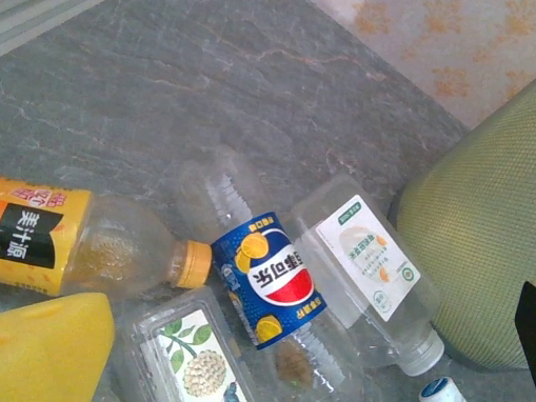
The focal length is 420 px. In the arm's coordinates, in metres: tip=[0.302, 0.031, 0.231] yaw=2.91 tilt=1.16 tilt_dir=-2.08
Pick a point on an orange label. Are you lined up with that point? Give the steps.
Orange label: at (28, 223)
Going straight down, the gripper lands at: (143, 386)
Error right in the picture ≈ -0.077 m
Error up in the picture ≈ 0.069 m
Picture right, in the arm's axes = (cos(yaw), sin(yaw)) = (cos(2.91), sin(2.91)) = (-0.973, 0.230)
Picture up, in the arm's axes = (-sin(yaw), cos(yaw)) = (-0.230, -0.973)
Move = error right × picture right + error up × picture up = -0.077 × (-0.973, 0.230) + 0.069 × (-0.230, -0.973) = (0.059, -0.085) m
Goal = tip + move = (0.302, 0.031) + (0.059, -0.085) = (0.361, -0.054) m
Length of the move = √(0.059² + (-0.085)²) = 0.103 m
Lined up (within 0.02 m)? 0.103 ≥ 0.02, so no
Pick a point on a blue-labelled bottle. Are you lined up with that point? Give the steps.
Blue-labelled bottle: at (224, 206)
Going straight down, the gripper lands at: (143, 386)
Error right in the picture ≈ 0.029 m
Error up in the picture ≈ 0.109 m
Picture right, in the arm's axes = (cos(yaw), sin(yaw)) = (cos(2.91), sin(2.91)) = (-0.973, 0.230)
Picture up, in the arm's axes = (-sin(yaw), cos(yaw)) = (-0.230, -0.973)
Move = error right × picture right + error up × picture up = 0.029 × (-0.973, 0.230) + 0.109 × (-0.230, -0.973) = (-0.053, -0.099) m
Goal = tip + move = (0.302, 0.031) + (-0.053, -0.099) = (0.249, -0.068) m
Length of the move = √((-0.053)² + (-0.099)²) = 0.112 m
Lined up (within 0.02 m)? 0.112 ≥ 0.02, so no
